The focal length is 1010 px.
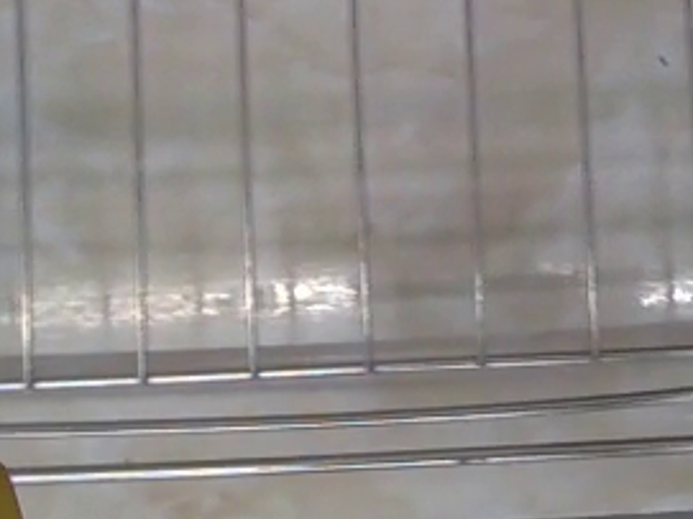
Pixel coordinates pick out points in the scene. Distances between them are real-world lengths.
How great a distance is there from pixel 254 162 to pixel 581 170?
0.095 metres

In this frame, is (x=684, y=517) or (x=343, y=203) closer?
(x=684, y=517)

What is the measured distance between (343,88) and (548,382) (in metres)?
0.103

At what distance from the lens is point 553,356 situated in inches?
11.36

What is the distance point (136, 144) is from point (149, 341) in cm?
5.7

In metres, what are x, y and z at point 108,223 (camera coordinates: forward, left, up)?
(0.305, 0.068, 0.011)

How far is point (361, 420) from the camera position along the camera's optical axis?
296 mm

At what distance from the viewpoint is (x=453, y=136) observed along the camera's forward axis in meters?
0.289

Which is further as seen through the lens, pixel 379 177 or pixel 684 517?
pixel 379 177

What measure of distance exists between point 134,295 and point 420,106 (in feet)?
0.324

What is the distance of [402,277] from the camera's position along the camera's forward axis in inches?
11.56

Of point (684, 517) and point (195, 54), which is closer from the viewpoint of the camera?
point (684, 517)

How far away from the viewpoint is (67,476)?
1.015ft

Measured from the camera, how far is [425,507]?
296 mm

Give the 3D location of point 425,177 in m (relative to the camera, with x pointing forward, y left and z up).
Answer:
(0.291, -0.023, 0.024)

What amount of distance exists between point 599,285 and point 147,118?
0.140 meters

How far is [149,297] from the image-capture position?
30.5cm

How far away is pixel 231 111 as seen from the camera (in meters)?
0.298

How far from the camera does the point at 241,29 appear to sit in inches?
11.65

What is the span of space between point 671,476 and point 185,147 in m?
0.169

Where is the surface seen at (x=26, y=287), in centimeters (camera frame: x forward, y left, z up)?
(30.9, 9.0, -0.7)
